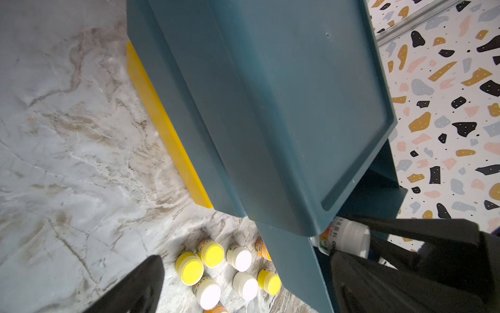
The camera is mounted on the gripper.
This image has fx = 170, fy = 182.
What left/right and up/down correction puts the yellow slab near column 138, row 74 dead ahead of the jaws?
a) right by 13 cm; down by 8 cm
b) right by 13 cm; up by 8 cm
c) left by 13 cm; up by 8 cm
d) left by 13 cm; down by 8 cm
c
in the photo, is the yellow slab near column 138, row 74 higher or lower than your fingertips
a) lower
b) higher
b
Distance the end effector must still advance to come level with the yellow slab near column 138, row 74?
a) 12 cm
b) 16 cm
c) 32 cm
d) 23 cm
b
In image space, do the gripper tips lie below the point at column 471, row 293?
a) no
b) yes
a
